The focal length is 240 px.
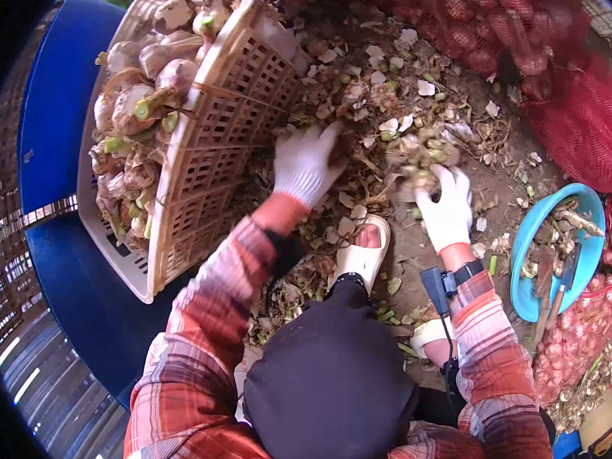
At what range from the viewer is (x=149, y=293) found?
0.347 m

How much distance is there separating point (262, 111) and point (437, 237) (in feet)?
1.198

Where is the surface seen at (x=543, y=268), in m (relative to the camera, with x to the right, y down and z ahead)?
(0.574, 0.094, 0.345)

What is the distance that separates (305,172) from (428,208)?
0.205m

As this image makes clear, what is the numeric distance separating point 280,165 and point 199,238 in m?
0.246

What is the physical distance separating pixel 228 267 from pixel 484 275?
34.8cm

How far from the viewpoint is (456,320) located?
272 millimetres

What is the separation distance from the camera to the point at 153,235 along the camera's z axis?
0.292 meters

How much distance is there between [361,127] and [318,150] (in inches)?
6.03

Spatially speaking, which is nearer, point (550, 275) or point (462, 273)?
point (462, 273)

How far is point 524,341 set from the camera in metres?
0.474

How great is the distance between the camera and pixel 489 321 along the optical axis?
22.8 cm

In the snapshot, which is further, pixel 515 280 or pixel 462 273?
pixel 515 280

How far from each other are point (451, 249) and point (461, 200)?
0.090m

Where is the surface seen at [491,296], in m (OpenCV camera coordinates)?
(0.255, 0.095, 0.243)

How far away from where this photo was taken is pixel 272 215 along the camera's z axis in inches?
12.47

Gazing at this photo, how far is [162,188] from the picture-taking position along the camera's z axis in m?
0.255

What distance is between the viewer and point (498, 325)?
21.8 cm

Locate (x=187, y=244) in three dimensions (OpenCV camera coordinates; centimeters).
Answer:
(-23.6, 2.8, 42.5)

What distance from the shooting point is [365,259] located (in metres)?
0.445
